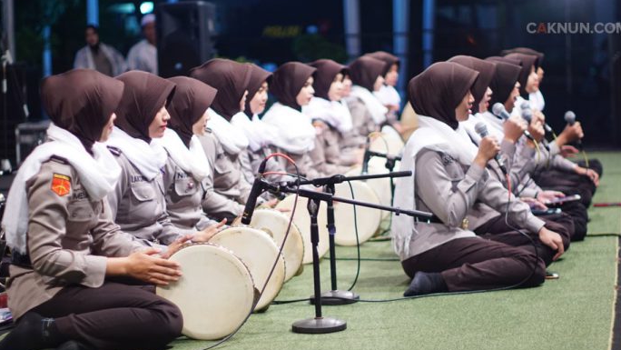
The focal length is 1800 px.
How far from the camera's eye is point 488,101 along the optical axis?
39.6 ft

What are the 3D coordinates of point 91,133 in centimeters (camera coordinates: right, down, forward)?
(-89, -17, 735)

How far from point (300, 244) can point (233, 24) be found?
1696cm

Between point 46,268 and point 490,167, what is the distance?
4002mm

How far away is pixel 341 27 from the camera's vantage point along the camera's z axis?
85.5ft

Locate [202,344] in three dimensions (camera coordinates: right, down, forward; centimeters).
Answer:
(-46, 73, 775)

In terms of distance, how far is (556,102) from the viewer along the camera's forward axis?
2402cm

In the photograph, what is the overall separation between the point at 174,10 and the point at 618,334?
29.5ft

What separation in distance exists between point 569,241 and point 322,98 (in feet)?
14.0

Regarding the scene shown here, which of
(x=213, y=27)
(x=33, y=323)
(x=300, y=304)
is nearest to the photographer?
(x=33, y=323)

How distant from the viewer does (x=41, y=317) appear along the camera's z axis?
7300 millimetres

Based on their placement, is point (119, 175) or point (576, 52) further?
point (576, 52)

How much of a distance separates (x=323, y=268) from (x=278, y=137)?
1.87 meters

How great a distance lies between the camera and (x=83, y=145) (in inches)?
289

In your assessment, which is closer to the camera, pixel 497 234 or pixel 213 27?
pixel 497 234

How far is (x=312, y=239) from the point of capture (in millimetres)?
7863

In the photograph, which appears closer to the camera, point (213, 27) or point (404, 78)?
point (213, 27)

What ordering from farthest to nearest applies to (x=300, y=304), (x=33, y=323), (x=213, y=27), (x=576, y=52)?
(x=576, y=52)
(x=213, y=27)
(x=300, y=304)
(x=33, y=323)

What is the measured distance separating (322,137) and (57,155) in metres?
7.30

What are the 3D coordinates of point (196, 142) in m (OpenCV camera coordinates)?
(-0.60, -0.17, 9.56)

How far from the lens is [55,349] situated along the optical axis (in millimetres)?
7402

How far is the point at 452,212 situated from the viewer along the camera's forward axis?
9.28 metres

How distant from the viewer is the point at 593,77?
2377cm
